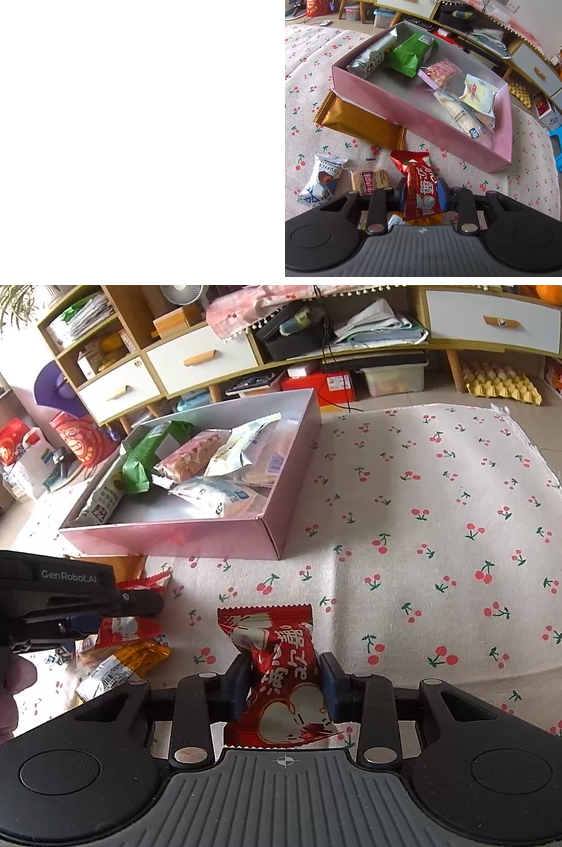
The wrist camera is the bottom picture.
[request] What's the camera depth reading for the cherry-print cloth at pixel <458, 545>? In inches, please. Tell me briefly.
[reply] Depth: 7.8 inches.
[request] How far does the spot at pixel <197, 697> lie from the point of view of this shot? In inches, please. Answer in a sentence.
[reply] I'd say 3.1 inches.
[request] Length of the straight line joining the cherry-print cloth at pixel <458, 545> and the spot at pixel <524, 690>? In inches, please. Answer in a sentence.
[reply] I'd say 4.2 inches.
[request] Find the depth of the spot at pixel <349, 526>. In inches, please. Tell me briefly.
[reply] Roughly 9.3 inches.
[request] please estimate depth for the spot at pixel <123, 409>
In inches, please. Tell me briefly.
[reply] About 42.7 inches from the camera.
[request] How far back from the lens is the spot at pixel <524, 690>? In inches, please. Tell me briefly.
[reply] Around 5.1 inches.
